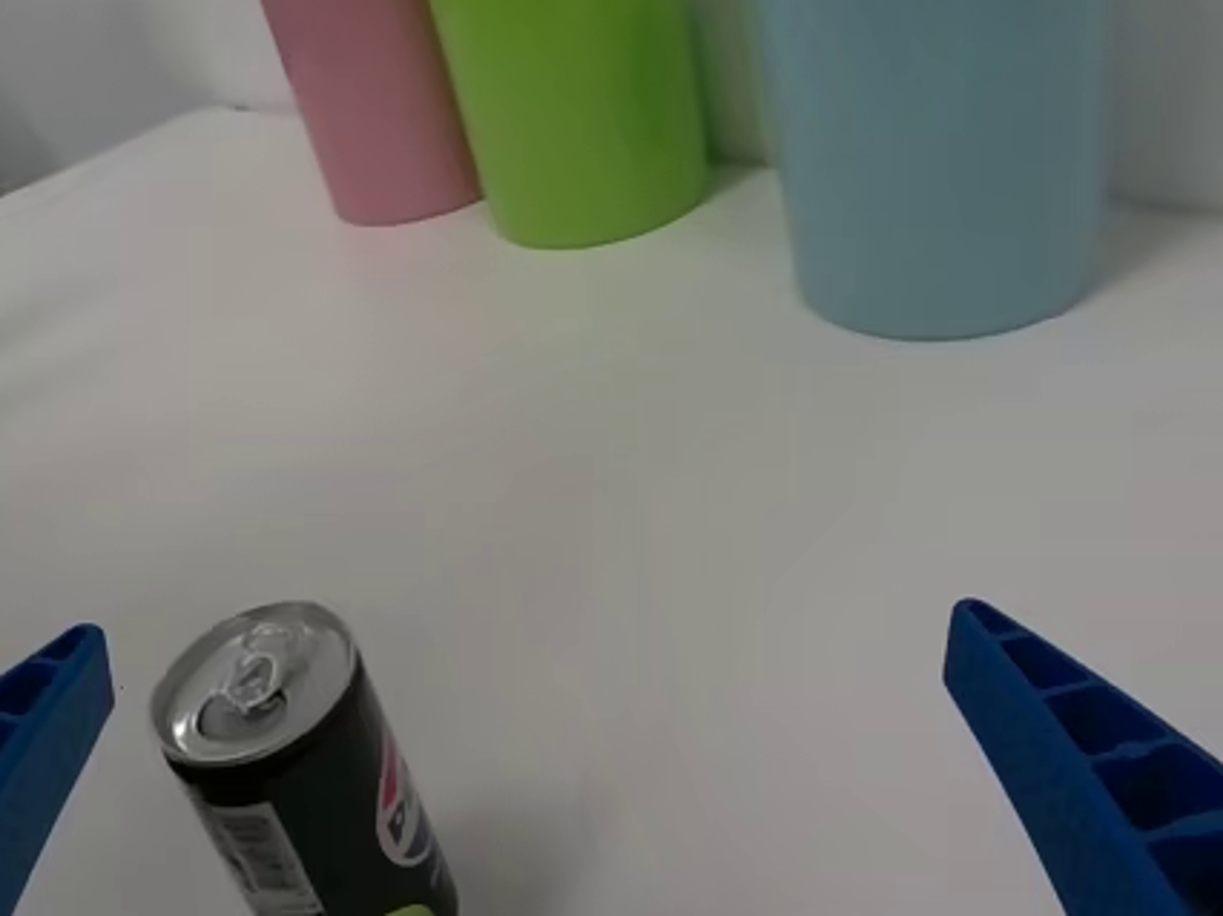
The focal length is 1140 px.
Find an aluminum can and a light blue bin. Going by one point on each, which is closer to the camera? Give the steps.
Aluminum can: at (308, 805), depth: about 26.4 cm
Light blue bin: at (937, 84), depth: about 46.1 cm
Compare the depths: 26.4 < 46.1
Answer: aluminum can
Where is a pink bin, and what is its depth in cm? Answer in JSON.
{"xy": [363, 47], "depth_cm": 73.4}
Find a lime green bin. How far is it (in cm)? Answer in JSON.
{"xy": [561, 38], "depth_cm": 63.5}
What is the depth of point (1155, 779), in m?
0.110
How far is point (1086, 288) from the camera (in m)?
0.529
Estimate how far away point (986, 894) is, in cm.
29.1
